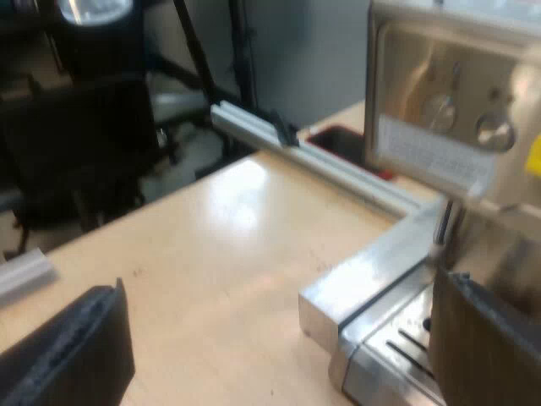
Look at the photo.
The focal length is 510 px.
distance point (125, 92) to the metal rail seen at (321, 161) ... 21 inches
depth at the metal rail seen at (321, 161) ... 26 inches
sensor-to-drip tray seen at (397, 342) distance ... 16 inches
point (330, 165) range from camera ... 26 inches
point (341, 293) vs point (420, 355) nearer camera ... point (420, 355)
